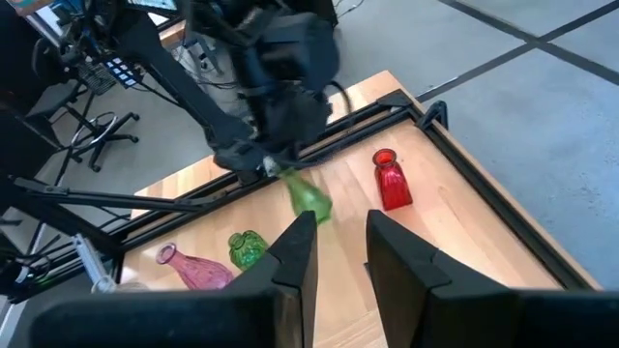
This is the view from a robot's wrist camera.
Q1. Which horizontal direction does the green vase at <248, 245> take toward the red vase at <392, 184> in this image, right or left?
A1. Right.

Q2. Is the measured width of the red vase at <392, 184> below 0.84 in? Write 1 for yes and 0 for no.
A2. 0

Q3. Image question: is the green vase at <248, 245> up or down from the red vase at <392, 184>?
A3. Down.

